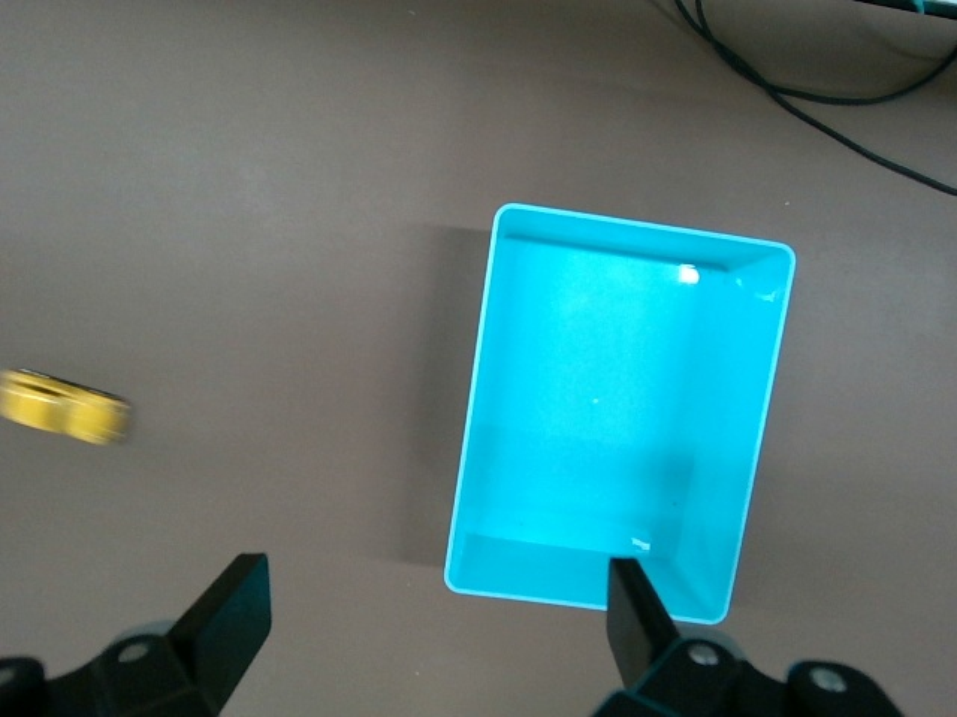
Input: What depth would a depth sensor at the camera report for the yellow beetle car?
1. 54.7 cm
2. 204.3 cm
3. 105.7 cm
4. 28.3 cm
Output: 1. 54.7 cm
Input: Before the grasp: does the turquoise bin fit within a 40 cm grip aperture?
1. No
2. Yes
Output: 2. Yes
